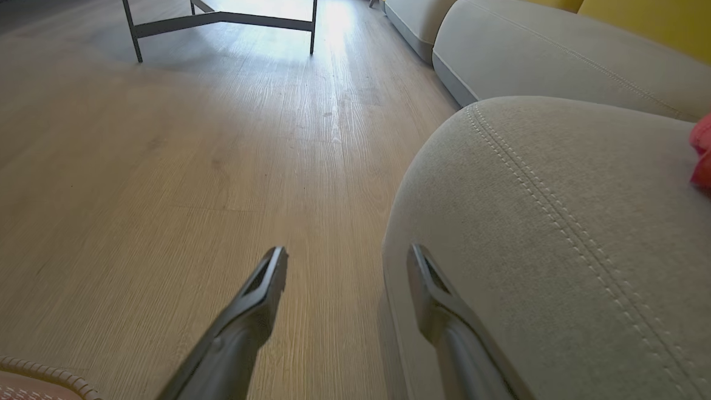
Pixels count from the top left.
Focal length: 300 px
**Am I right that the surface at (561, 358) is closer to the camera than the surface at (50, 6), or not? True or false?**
true

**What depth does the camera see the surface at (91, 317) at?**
39.1 centimeters

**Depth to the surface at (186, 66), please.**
106.3 centimeters

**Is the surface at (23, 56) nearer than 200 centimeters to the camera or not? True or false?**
true

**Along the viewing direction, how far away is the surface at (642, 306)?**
12.9 centimeters

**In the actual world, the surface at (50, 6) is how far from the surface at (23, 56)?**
74.7 centimeters

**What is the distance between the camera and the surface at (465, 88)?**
104.1 centimeters

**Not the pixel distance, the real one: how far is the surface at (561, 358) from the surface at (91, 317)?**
53.5 centimeters

